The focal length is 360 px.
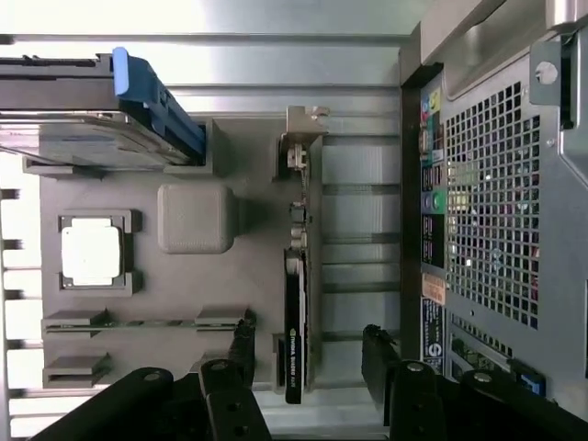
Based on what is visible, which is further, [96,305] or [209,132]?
[96,305]

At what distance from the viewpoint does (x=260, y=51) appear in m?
0.288

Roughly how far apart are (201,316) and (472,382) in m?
0.208

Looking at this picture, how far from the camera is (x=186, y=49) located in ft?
0.938

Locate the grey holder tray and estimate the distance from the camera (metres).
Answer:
(254, 276), 0.286 metres

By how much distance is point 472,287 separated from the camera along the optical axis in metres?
0.207

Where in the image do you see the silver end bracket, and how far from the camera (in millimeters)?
[300,138], 180 millimeters

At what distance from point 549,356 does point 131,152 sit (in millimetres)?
225

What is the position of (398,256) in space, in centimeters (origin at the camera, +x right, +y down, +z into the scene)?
(8.6, 2.6, 29.6)

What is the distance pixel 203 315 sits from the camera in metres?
0.269

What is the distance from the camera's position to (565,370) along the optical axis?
0.454ft

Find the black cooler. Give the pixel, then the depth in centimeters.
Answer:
(292,344), 21.3 centimeters

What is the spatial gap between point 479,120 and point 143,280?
0.256 meters

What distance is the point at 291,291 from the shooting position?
0.212m

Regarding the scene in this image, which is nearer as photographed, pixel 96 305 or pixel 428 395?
pixel 428 395

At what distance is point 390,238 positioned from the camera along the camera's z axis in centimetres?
29.5

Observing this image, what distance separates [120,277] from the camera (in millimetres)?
268

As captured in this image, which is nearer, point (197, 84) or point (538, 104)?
point (538, 104)

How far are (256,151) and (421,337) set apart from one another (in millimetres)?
194

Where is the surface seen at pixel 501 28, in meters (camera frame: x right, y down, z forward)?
(0.103, -0.097, 0.177)
